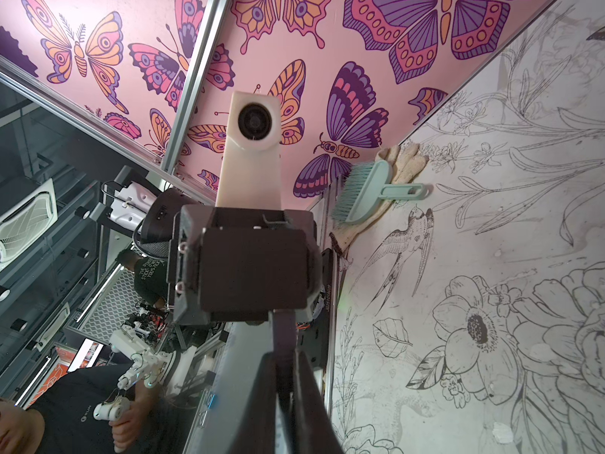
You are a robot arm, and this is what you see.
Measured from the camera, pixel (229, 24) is 449mm away.
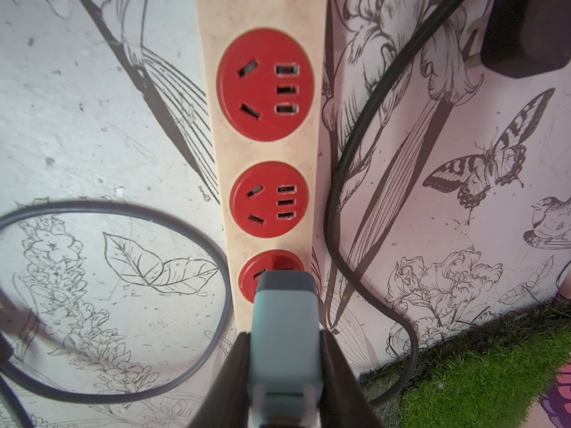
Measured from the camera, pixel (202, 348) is 191mm away.
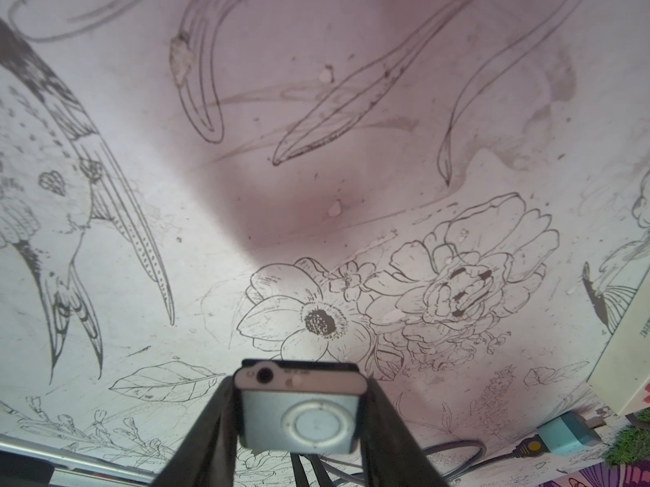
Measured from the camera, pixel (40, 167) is 74mm away.
